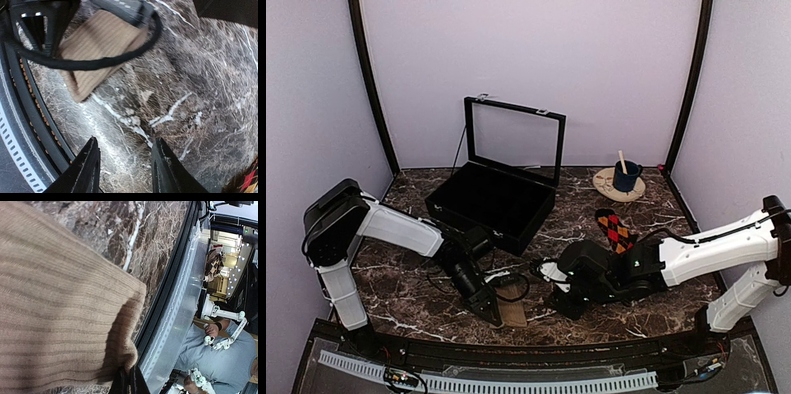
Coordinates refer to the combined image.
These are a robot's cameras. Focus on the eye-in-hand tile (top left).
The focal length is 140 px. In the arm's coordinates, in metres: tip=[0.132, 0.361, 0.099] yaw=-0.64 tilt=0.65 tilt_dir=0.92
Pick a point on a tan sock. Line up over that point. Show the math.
Tan sock: at (96, 52)
Going straight down, the gripper lands at: (126, 124)
Error right in the picture ≈ -0.037 m
Error up in the picture ≈ 0.091 m
Picture right, in the arm's axes = (cos(yaw), sin(yaw)) = (cos(-0.64), sin(-0.64)) = (0.802, -0.597)
Picture up, in the arm's axes = (-sin(yaw), cos(yaw)) = (0.597, 0.802)
Move = error right * picture right + error up * picture up = -0.037 * (0.802, -0.597) + 0.091 * (0.597, 0.802) = (0.025, 0.095) m
Goal = tip + move = (0.132, 0.361) + (0.025, 0.095) = (0.157, 0.456) m
Distance to move = sqrt(0.025^2 + 0.095^2) = 0.098 m
Lined up already (within 0.02 m)? 0.098 >= 0.02, so no
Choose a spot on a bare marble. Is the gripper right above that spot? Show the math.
Bare marble: at (125, 169)
Going straight down, the gripper lands at: (126, 124)
Error right in the picture ≈ -0.002 m
Error up in the picture ≈ -0.064 m
Picture right, in the arm's axes = (cos(yaw), sin(yaw)) = (cos(-0.64), sin(-0.64)) = (0.802, -0.597)
Picture up, in the arm's axes = (-sin(yaw), cos(yaw)) = (0.597, 0.802)
Move = error right * picture right + error up * picture up = -0.002 * (0.802, -0.597) + (-0.064) * (0.597, 0.802) = (-0.040, -0.050) m
Goal = tip + move = (0.132, 0.361) + (-0.040, -0.050) = (0.092, 0.311) m
Distance to move = sqrt((-0.040)^2 + (-0.050)^2) = 0.064 m
Lined up (within 0.02 m)? 0.064 >= 0.02, so no
